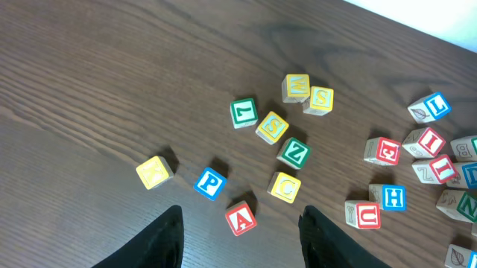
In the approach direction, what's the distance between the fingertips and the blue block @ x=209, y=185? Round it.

Approx. 16 cm.

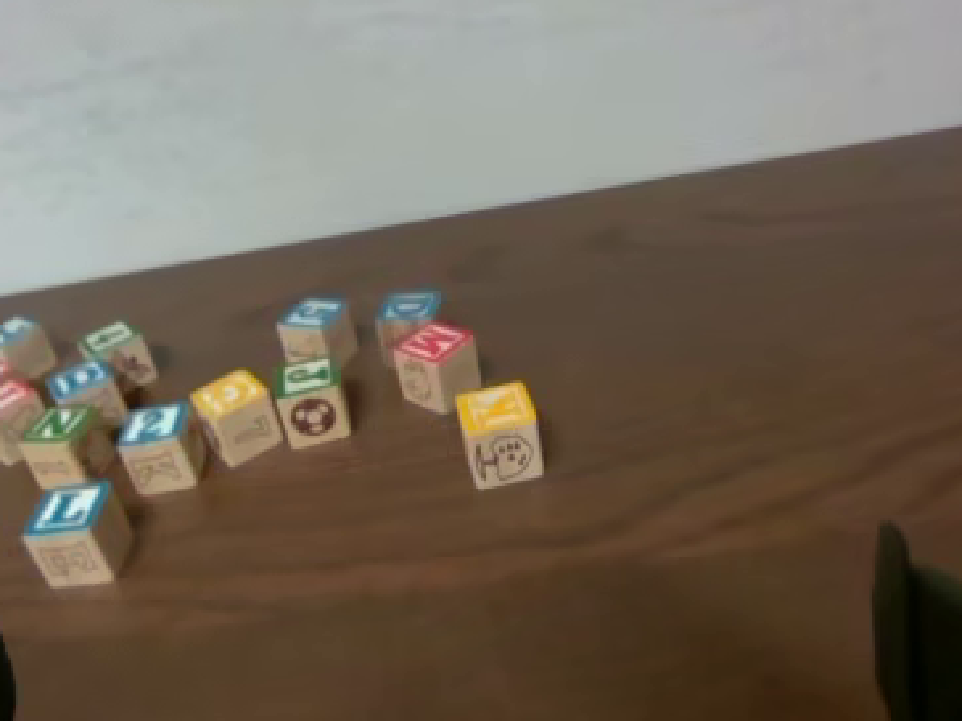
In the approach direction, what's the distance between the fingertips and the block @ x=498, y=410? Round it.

Approx. 25 cm.

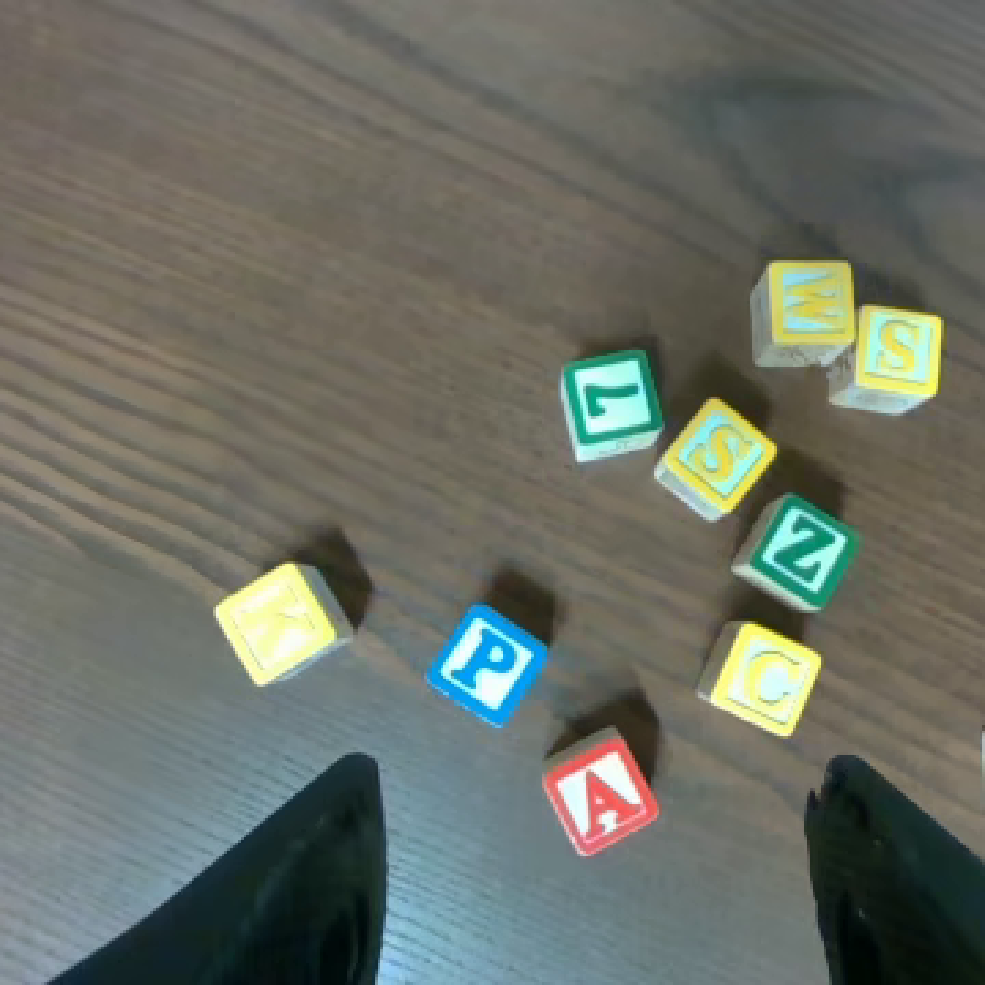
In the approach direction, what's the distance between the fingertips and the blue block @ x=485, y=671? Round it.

Approx. 17 cm.

